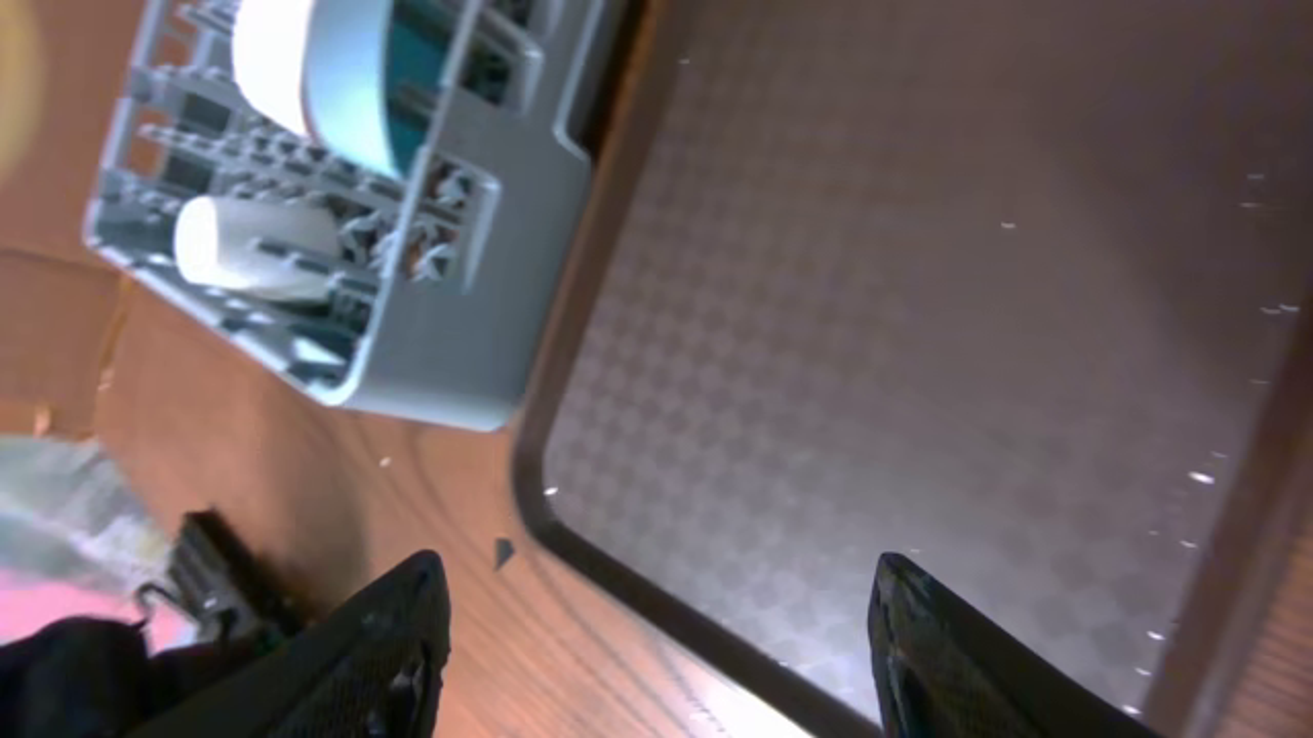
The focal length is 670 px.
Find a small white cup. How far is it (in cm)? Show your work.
Location: (220, 226)
Opposite edges: (252, 293), (261, 203)
Span in the image = √((261 − 252)² + (293 − 203)²) = 90 px
True span ≈ 6.1 cm
Distance from the camera = focal length × true span / span in the image = 670 × 6.1 / 90 = 45.4 cm
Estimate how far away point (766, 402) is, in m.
0.297
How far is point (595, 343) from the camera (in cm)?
35.8
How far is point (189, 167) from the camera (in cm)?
62.9
